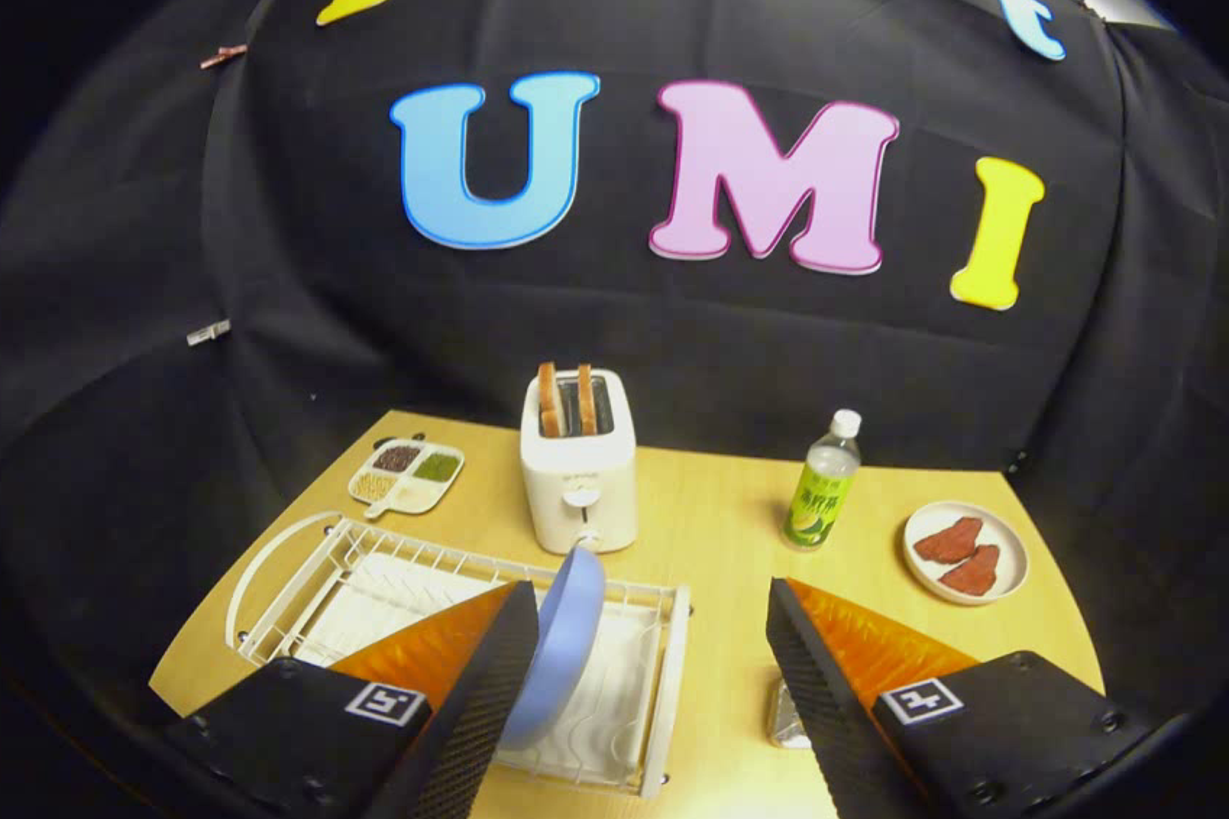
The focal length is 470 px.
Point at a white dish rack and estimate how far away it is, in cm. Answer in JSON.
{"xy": [377, 580], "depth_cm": 43.9}
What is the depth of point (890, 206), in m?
0.615
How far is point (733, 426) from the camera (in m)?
0.825
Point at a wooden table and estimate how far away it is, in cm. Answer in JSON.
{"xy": [723, 539], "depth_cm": 57.4}
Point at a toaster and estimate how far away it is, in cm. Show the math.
Location: (579, 472)
Edge pixels: (520, 460), (634, 457)
Size in pixels = sqrt((634 - 520)**2 + (460 - 457)**2) = 114 px
Physical size ~ 11.7 cm
Depth = focal length * physical size / size in pixels = 470 * 11.7 / 114 = 48.2 cm
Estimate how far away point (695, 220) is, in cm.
64.2
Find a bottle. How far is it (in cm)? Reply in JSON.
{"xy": [822, 484], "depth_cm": 49.8}
